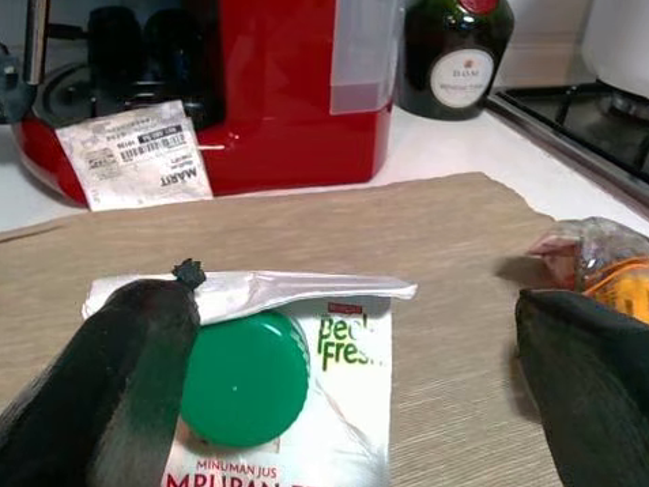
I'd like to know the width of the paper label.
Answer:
75 millimeters
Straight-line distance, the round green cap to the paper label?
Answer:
251 millimeters
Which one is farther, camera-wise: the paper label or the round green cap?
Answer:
the paper label
